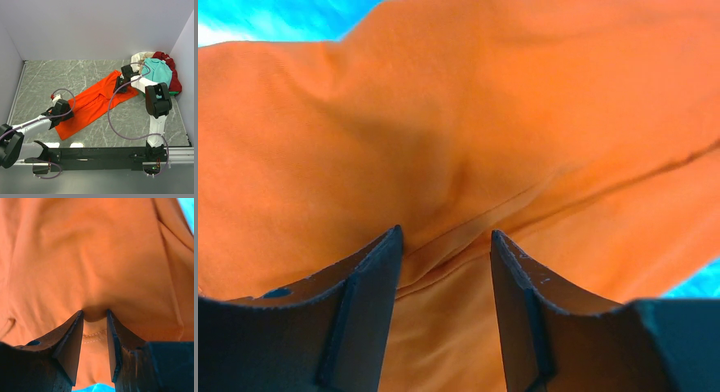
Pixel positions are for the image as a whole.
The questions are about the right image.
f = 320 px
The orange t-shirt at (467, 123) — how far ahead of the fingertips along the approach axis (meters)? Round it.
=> approximately 0.04 m
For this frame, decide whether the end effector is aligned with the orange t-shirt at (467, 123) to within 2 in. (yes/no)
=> yes
